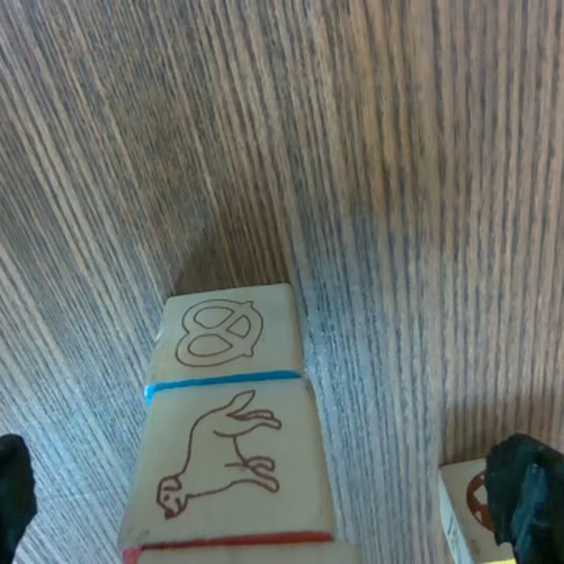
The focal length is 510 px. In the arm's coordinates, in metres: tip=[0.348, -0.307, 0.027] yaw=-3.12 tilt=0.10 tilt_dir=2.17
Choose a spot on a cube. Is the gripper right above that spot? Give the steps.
Cube: pixel (227, 337)
Where the gripper would land: (258, 343)
Offset right in the image ≈ -0.007 m
Offset up in the image ≈ 0.017 m
Image right, in the arm's axes = (cos(yaw), sin(yaw)) = (cos(-3.12), sin(-3.12)) = (-1.000, -0.022)
Image up, in the arm's axes = (-sin(yaw), cos(yaw)) = (0.022, -1.000)
Move = offset right * image right + offset up * image up = -0.007 * (-1.000, -0.022) + 0.017 * (0.022, -1.000) = (0.007, -0.017) m
Target = tip + move = (0.348, -0.307) + (0.007, -0.017) = (0.355, -0.324) m
Distance to move = sqrt(0.007^2 + (-0.017)^2) = 0.018 m
Lined up (within 0.02 m)? 0.018 < 0.02, so yes
